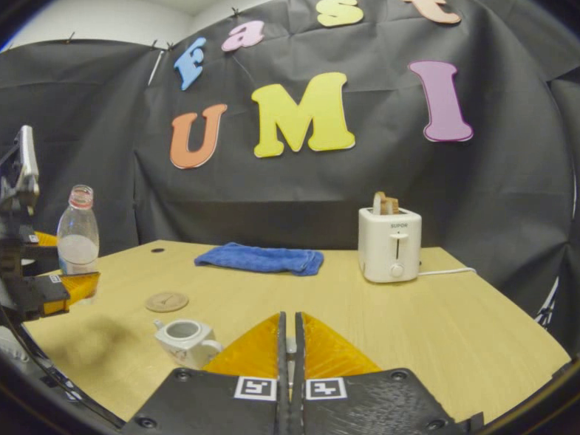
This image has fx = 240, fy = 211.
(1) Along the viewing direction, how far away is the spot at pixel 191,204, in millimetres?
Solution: 907 millimetres
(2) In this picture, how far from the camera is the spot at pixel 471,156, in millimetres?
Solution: 478 millimetres
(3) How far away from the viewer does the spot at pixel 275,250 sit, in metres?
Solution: 0.676 metres
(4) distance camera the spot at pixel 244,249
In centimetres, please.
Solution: 70.3 centimetres
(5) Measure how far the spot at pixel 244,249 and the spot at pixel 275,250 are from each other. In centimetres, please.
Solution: 10.3 centimetres
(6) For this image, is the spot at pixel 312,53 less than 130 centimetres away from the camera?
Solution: yep
